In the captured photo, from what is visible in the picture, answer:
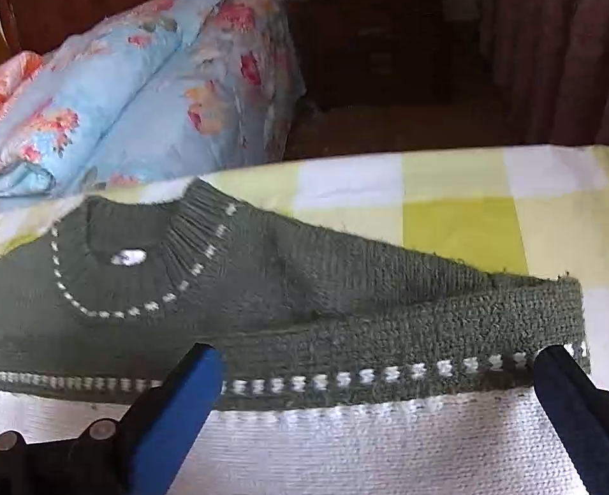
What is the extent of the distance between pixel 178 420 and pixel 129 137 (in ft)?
2.442

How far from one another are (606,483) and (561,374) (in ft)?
0.113

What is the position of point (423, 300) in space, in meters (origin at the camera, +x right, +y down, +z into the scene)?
(0.043, 0.020, 0.139)

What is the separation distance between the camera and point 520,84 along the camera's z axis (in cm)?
82.4

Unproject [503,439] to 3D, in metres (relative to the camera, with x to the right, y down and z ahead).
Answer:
(0.059, 0.061, 0.101)

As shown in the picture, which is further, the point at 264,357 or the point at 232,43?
the point at 232,43

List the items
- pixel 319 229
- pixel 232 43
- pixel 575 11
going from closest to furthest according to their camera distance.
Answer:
1. pixel 319 229
2. pixel 575 11
3. pixel 232 43

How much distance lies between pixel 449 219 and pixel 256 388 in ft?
0.379

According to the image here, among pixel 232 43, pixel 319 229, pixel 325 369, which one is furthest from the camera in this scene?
pixel 232 43

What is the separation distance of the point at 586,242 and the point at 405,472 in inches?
5.15

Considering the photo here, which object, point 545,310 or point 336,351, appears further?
point 336,351

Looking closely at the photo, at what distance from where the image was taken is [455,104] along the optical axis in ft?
3.702

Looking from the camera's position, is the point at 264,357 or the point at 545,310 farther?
the point at 264,357

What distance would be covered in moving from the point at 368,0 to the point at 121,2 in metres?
1.017

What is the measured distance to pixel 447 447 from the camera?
0.346ft

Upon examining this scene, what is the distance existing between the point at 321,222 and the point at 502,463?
0.138m

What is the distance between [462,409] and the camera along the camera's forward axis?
0.358 feet

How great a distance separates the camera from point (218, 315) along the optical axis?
17.0 cm

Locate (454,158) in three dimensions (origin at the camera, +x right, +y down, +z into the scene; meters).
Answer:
(0.080, -0.048, 0.197)

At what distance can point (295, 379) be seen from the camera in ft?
0.447

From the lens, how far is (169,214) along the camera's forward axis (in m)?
0.217

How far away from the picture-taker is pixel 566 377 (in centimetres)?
8.0

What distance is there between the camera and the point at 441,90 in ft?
3.741
